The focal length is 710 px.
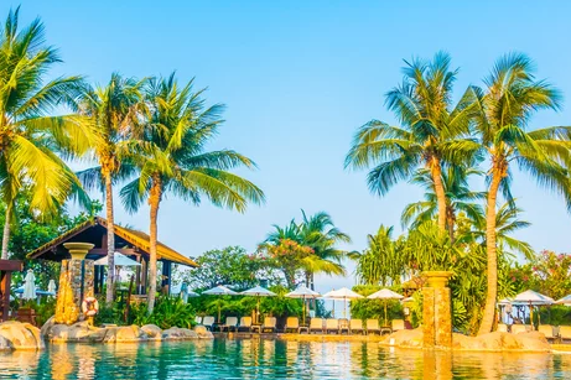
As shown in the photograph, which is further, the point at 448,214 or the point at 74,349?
the point at 448,214

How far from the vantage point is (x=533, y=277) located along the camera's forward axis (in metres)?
34.8

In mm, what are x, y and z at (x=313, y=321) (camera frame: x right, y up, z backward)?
(1225, -5658, -30676)

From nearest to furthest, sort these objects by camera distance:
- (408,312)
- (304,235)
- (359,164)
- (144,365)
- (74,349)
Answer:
(144,365) < (74,349) < (359,164) < (408,312) < (304,235)

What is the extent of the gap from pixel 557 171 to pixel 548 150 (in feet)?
2.41

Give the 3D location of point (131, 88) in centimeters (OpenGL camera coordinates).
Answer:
(-573, 379, -2645)

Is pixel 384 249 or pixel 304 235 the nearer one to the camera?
pixel 384 249

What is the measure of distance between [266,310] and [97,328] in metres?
13.4

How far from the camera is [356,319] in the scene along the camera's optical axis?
1222 inches

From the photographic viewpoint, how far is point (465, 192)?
31.0 metres

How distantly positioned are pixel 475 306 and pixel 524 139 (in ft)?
19.0

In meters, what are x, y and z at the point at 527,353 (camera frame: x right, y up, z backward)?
(6.59, -4.46, -19.59)

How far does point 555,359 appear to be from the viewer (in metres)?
17.6

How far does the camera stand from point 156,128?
90.4 ft

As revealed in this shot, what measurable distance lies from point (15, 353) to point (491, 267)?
45.6 feet

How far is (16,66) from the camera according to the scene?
58.4 ft

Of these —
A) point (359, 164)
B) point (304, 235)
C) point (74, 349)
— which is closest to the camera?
point (74, 349)

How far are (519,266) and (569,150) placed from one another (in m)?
13.2

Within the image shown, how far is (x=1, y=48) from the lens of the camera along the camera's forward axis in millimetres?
17922

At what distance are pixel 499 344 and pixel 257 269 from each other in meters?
24.0

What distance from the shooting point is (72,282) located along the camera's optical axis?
22045 mm

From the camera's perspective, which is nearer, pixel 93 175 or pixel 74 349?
pixel 74 349

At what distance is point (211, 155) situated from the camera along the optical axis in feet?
96.5
